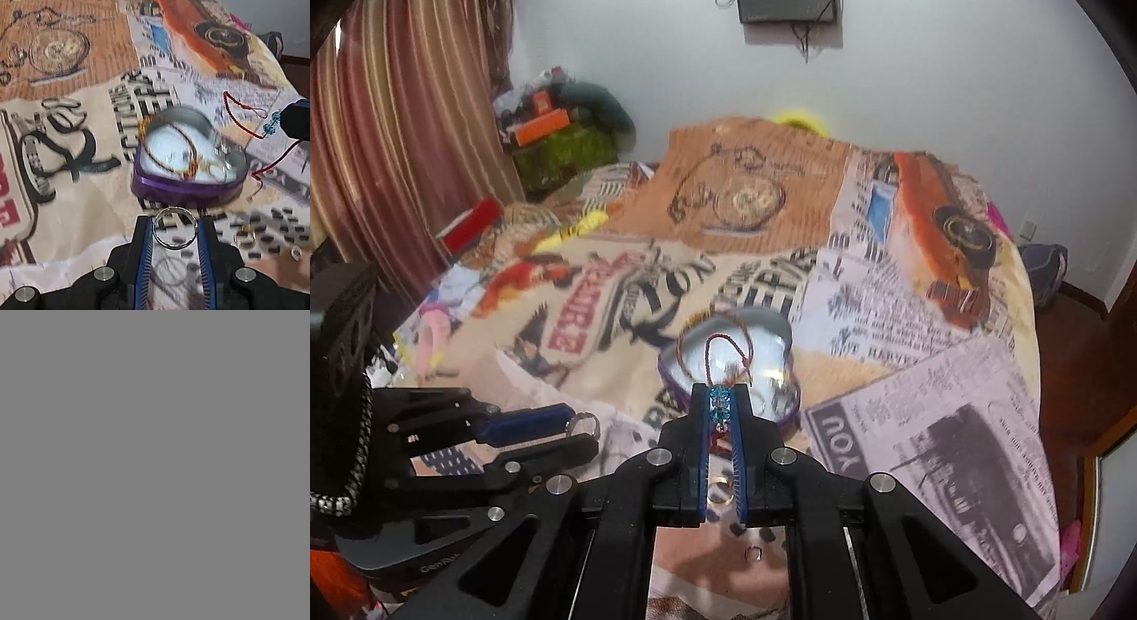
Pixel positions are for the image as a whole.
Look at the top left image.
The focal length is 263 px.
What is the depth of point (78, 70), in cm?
45.2
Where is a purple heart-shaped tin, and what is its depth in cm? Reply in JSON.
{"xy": [161, 188], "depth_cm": 19.9}
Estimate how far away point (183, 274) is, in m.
0.167
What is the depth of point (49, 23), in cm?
47.7
